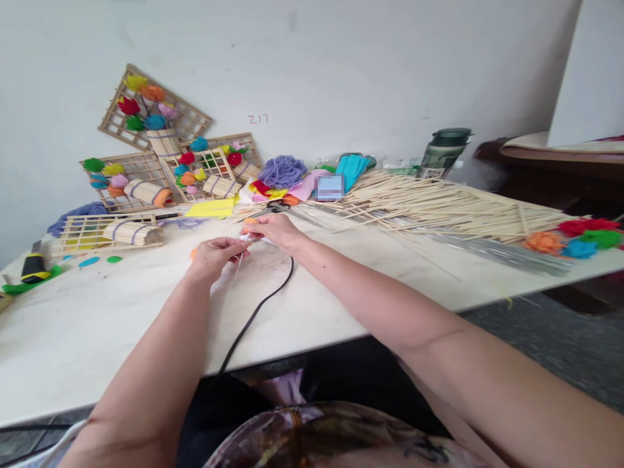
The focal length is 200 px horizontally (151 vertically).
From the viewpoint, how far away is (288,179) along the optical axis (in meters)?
0.57

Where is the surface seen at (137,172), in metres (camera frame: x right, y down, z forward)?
(-0.538, -0.257, 0.527)

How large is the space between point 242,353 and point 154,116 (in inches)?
28.24

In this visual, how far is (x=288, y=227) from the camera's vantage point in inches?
12.24

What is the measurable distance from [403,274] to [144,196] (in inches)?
27.49

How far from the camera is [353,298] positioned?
26.9cm

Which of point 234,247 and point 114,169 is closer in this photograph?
point 234,247

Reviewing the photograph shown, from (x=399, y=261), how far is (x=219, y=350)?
33.1 centimetres

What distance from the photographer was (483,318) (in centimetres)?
113.9

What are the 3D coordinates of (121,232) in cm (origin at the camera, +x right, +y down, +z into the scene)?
(-41.6, -0.3, 36.5)

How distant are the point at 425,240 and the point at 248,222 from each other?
341 millimetres

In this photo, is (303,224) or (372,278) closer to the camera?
(372,278)

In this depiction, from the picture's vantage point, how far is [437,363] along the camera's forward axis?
22.1 centimetres

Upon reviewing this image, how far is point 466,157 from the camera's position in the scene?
1052 millimetres

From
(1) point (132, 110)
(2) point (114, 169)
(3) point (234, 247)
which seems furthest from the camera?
(2) point (114, 169)

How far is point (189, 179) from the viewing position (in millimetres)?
508

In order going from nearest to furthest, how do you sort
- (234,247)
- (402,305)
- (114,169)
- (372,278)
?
(402,305) < (372,278) < (234,247) < (114,169)

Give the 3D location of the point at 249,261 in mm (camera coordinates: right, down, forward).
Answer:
(-124, 72, 383)

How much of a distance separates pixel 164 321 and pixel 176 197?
0.56 metres

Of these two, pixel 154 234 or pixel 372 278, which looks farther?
pixel 154 234

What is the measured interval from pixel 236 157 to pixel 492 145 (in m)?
1.09

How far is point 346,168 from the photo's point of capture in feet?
2.25

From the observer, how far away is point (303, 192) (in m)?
0.60
